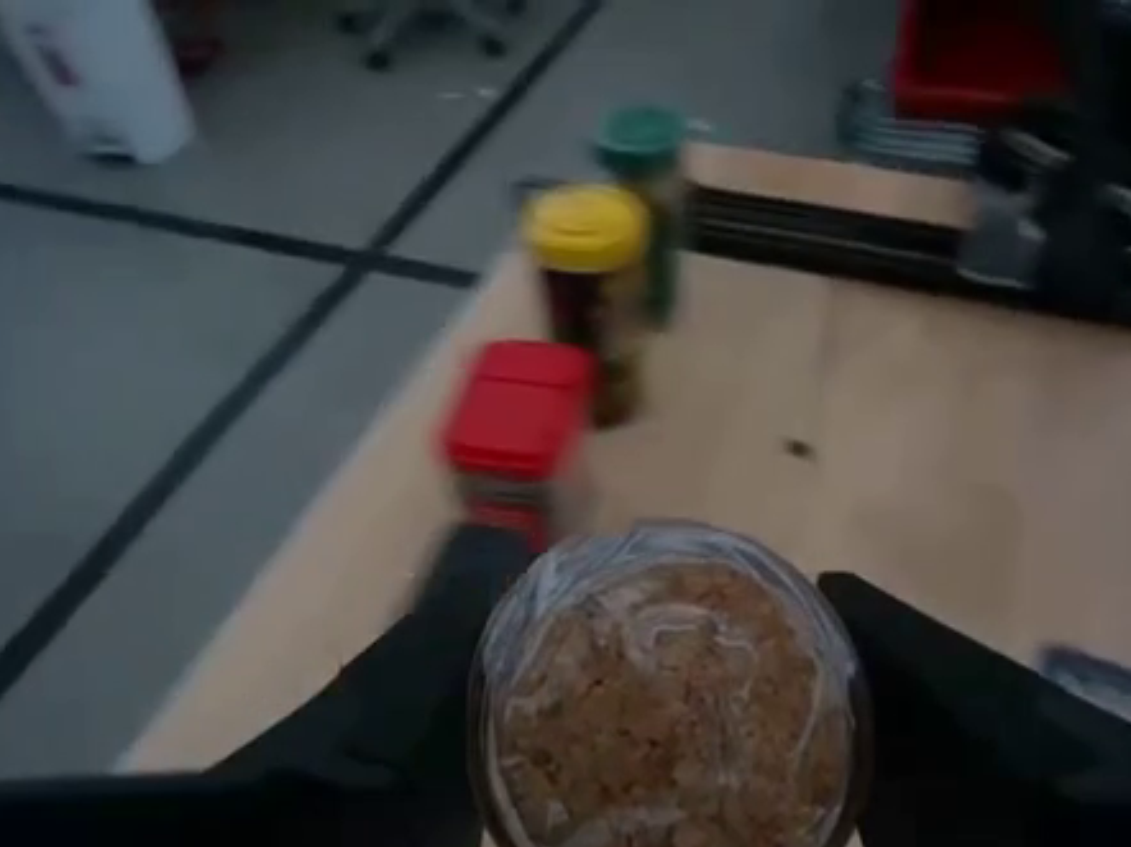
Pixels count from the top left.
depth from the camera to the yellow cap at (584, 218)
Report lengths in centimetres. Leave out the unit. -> 33.0
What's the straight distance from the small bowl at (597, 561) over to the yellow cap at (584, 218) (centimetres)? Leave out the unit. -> 27.0
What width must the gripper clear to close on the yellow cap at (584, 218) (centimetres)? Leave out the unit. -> 4.8
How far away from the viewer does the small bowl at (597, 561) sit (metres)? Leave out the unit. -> 0.082
